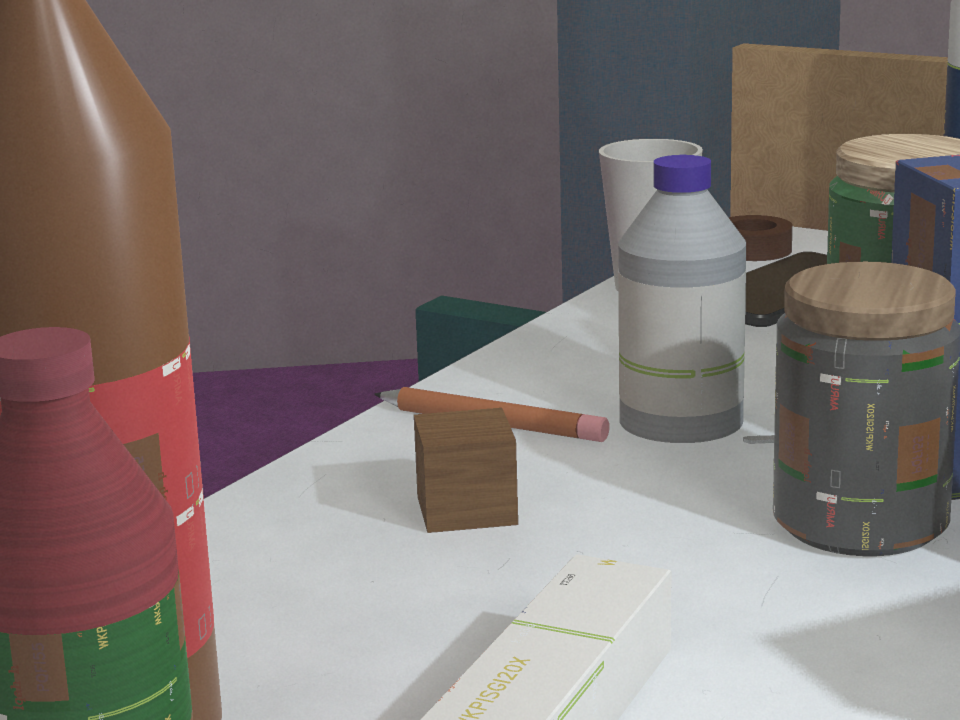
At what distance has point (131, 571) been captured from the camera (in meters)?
0.551

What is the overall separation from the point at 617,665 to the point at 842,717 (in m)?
0.089

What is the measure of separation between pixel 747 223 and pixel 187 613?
0.738 meters

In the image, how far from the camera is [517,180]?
144.02 inches

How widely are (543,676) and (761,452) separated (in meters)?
0.324

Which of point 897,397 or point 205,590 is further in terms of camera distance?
point 897,397

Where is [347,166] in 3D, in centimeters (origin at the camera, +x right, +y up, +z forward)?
(-25.8, 37.7, 361.5)

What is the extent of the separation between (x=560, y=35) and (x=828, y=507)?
5.649 ft

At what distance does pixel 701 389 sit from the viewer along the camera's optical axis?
3.189 ft

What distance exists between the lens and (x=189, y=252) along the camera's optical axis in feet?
11.941

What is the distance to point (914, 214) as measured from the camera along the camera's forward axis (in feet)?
2.925

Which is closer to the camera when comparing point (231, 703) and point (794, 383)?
point (231, 703)

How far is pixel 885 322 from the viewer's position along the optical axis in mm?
805

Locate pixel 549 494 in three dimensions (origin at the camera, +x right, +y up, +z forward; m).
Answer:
(0.035, -0.067, 0.923)

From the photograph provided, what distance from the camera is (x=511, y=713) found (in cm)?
65.0

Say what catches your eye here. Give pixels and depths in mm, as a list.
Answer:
- marker [513, 412]: 1002 mm
- jar [865, 407]: 815 mm

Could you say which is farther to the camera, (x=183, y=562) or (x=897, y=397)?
(x=897, y=397)

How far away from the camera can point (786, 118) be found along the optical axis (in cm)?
140.4
